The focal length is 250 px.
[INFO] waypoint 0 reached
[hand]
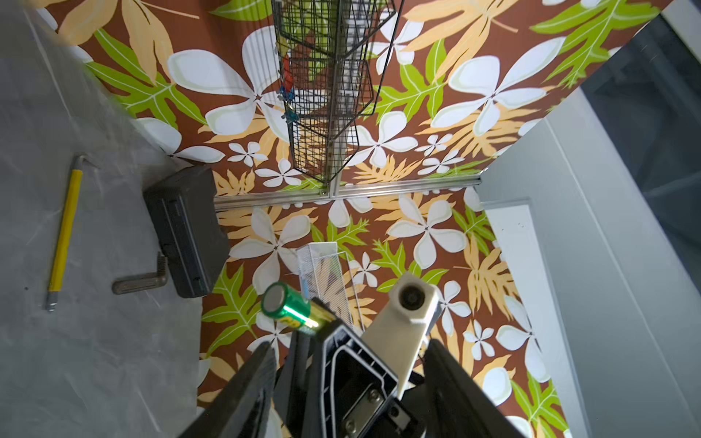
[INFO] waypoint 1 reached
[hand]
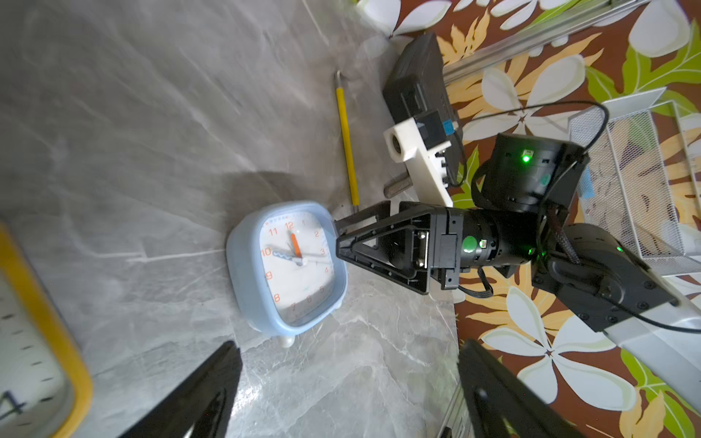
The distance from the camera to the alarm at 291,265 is 190 mm.
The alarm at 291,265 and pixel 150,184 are 104 mm apart.
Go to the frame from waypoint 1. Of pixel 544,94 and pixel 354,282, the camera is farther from pixel 544,94.
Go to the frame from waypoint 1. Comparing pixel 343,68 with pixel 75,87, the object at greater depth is pixel 343,68.
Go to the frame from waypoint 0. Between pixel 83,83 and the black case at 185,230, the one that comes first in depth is pixel 83,83.
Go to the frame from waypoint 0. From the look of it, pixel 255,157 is 634 mm from the camera.
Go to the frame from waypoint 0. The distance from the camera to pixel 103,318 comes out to 336 mm.
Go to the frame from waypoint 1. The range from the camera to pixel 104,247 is 136 mm.
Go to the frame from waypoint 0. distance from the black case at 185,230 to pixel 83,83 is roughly 246 mm
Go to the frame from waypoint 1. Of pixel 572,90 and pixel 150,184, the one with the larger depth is pixel 572,90.
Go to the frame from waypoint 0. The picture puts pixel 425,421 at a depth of 208 mm.
